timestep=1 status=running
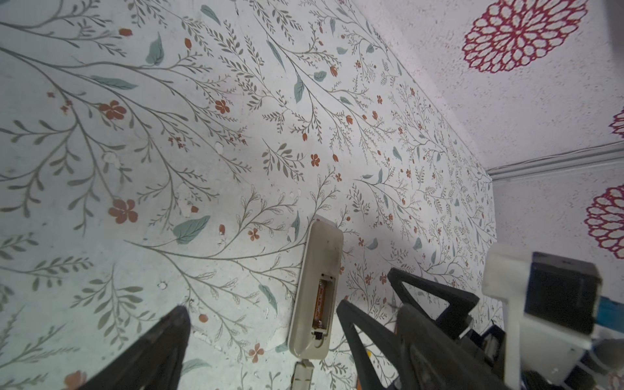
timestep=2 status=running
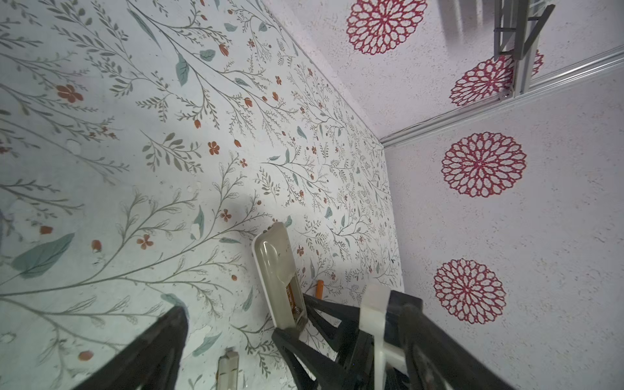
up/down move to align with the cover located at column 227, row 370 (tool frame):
down 16.8 centimeters
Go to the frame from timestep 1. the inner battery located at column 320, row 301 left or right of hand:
right
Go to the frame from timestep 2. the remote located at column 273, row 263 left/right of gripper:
left
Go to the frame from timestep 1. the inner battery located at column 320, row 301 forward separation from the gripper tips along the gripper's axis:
10.0 centimeters
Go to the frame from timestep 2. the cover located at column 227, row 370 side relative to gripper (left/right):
left
